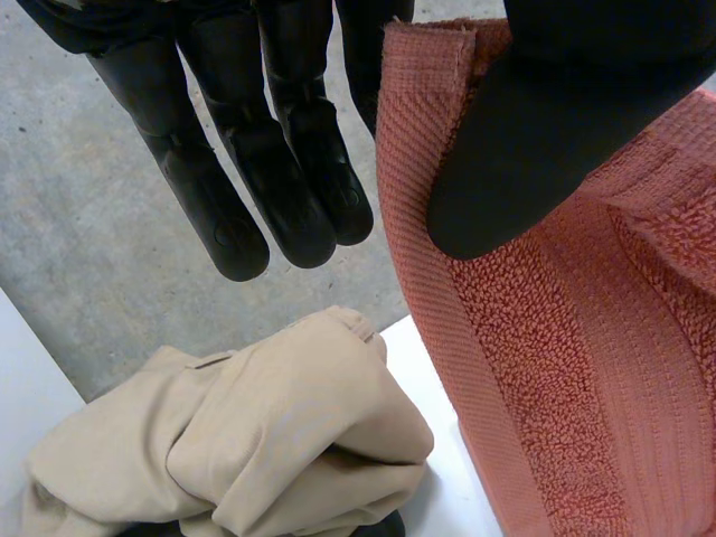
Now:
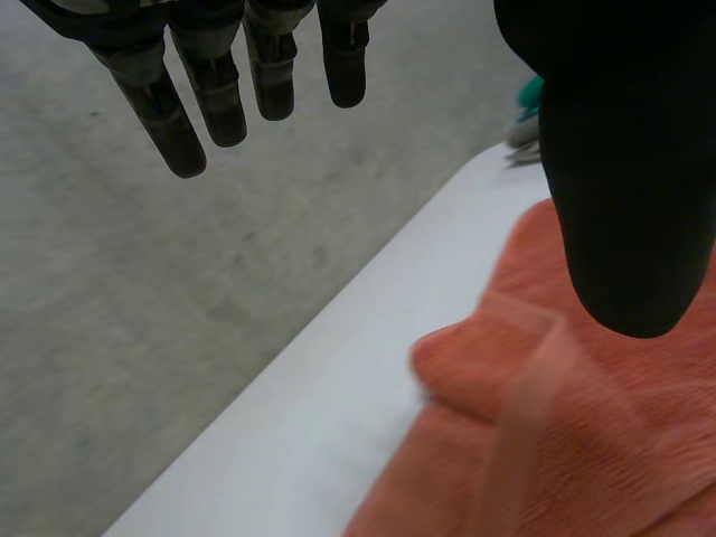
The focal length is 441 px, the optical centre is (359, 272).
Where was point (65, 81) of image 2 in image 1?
out of view
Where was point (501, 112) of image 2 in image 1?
out of view
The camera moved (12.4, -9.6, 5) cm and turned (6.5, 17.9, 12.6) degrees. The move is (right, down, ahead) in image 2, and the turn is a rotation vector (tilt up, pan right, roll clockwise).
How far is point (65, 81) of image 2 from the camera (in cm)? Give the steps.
In image 1: out of view, so can't triangulate
Depth ≈ 57.9 cm
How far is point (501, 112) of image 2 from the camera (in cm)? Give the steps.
In image 1: out of view, so can't triangulate
Depth ≈ 103.1 cm
